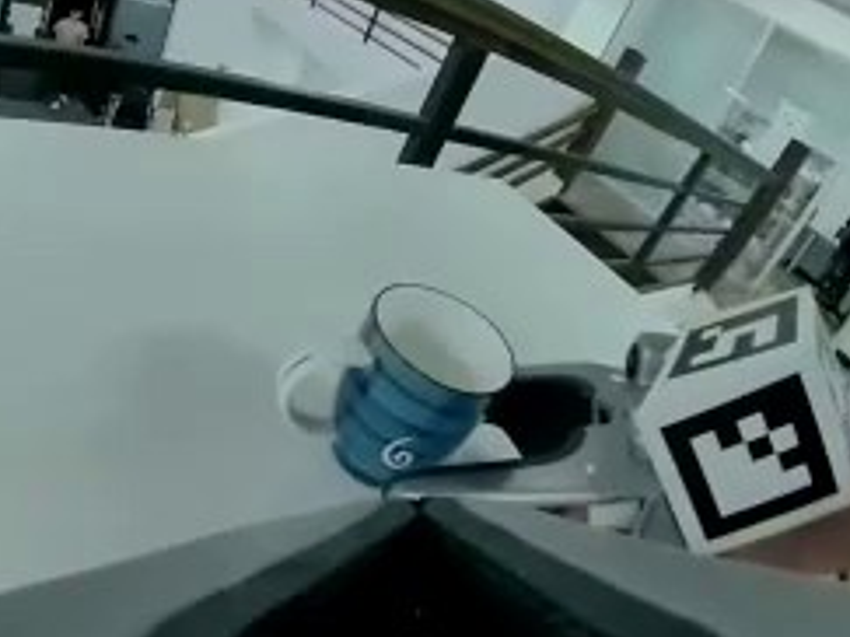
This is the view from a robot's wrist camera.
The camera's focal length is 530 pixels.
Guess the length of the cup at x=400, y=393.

10.1 centimeters

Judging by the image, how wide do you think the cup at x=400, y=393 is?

7.1 centimeters

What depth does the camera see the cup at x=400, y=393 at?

23.6 centimeters

